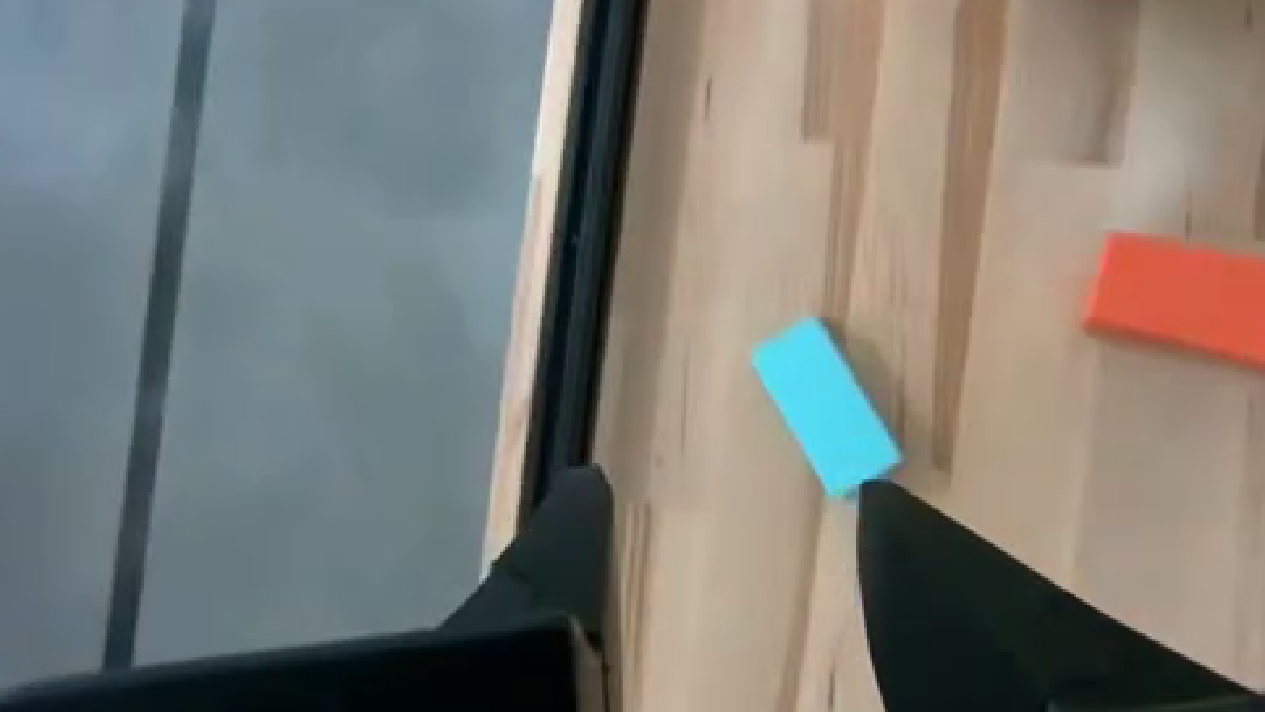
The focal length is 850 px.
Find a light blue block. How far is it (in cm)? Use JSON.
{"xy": [800, 359], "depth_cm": 30.4}
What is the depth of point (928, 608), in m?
0.082
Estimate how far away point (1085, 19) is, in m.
0.294
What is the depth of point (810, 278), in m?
0.320
